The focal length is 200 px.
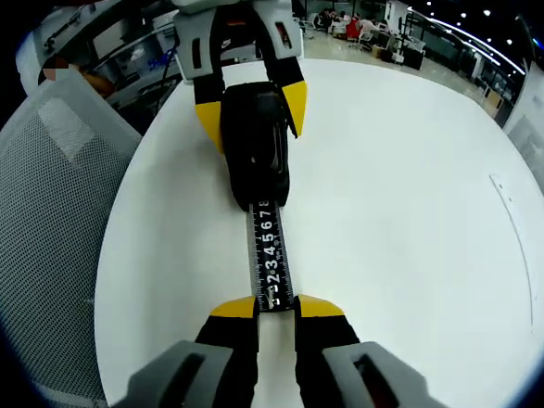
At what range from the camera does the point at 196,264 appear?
142 millimetres

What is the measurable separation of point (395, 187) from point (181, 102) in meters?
0.368

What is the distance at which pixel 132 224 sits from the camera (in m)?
0.165

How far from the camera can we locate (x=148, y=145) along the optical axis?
237 millimetres

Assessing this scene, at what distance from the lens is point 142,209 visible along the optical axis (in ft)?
0.573

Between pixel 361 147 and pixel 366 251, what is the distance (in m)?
0.126

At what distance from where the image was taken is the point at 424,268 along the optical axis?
0.124 metres

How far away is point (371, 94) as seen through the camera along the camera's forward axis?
0.957ft

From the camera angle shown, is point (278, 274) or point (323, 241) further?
point (323, 241)

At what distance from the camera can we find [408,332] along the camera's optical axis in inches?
3.86

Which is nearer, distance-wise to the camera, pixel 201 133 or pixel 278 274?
pixel 278 274

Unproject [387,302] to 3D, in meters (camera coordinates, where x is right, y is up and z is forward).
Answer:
(0.086, -0.074, 0.115)

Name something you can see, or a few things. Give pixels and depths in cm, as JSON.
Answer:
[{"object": "case", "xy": [255, 152], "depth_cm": 12.6}, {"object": "numbered blade", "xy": [269, 260], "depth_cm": 13.1}]

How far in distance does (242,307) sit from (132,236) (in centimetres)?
14.3

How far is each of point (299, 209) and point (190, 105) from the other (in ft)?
0.898

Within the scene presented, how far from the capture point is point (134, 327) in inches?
4.31

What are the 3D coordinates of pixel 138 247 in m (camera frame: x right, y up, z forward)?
(-0.126, -0.040, 0.151)

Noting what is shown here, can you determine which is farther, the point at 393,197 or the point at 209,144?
the point at 209,144
